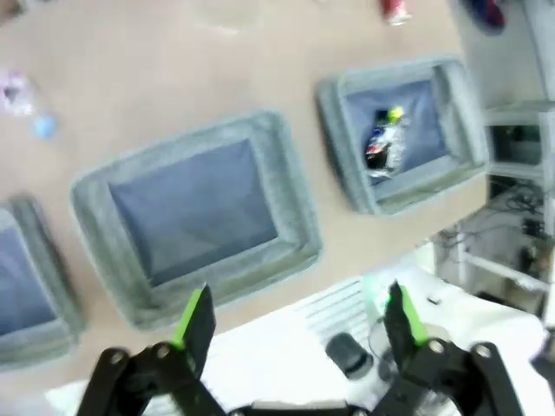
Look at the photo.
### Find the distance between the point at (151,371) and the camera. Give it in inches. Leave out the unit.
3.5

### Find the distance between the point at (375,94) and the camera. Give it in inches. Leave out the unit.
19.1

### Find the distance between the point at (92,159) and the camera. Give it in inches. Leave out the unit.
14.6

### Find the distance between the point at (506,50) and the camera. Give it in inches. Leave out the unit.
71.0

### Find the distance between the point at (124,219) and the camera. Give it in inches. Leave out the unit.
15.5

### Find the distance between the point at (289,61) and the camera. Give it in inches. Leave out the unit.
17.2

